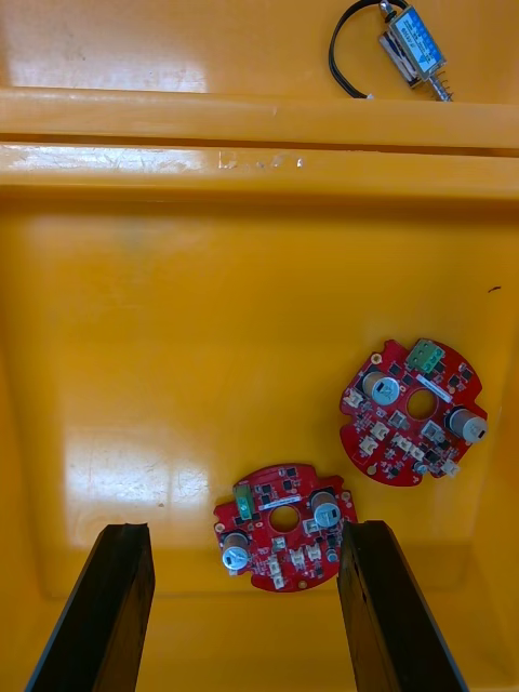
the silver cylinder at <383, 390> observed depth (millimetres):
230
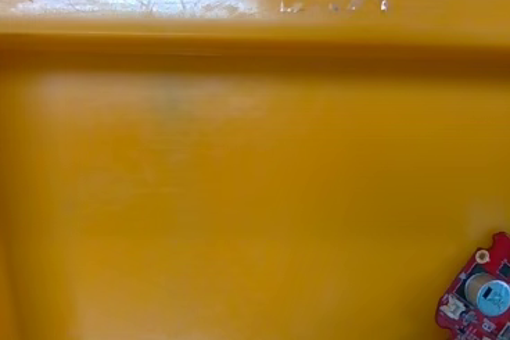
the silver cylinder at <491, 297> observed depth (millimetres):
230
